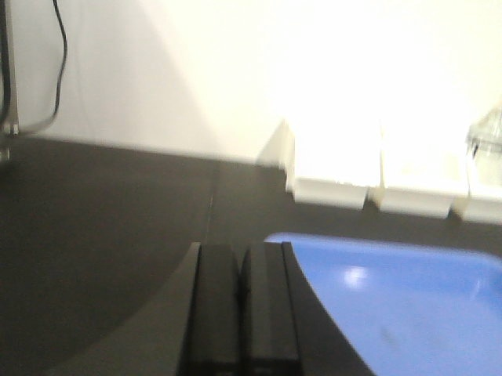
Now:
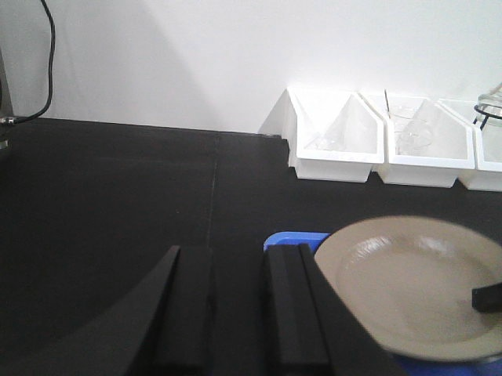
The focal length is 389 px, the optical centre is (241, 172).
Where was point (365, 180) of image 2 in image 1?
[361, 207]
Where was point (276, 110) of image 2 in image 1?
[274, 140]
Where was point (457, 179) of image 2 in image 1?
[451, 209]
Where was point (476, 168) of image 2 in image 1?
[469, 192]
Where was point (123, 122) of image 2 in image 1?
[123, 144]
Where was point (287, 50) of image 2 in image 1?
[286, 82]
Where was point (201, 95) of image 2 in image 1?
[202, 122]
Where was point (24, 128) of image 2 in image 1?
[25, 142]
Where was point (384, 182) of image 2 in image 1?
[380, 210]
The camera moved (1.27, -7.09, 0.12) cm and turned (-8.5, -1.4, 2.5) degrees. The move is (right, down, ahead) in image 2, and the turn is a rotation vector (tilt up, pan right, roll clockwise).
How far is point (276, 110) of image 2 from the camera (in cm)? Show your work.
Match in image 1: (274, 140)
Lens distortion: small
Corrected for the turn = (274, 140) rotated by (8.5, 1.4, -2.5) degrees = (282, 79)
Shift in y = 79 − 110 = -31 px
Pixels from centre = 79 − 172 = -93 px
Depth = (focal length × move down − pixels from centre × move ahead) ÷ shift = (389 × (-7.09) − (-93) × 0.12) ÷ (-31) = (-2758.01 − (-11.16)) ÷ (-31) = -2746.85 ÷ (-31) = 88.6 cm
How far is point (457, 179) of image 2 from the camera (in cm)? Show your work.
Match in image 1: (451, 209)
Lens distortion: small
Corrected for the turn = (451, 209) rotated by (8.5, 1.4, -2.5) degrees = (463, 142)
Shift in y = 142 − 179 = -37 px
Pixels from centre = 142 − 172 = -30 px
Depth = (focal length × move down − pixels from centre × move ahead) ÷ shift = (389 × (-7.09) − (-30) × 0.12) ÷ (-37) = (-2758.01 − (-3.6)) ÷ (-37) = -2754.41 ÷ (-37) = 74.4 cm
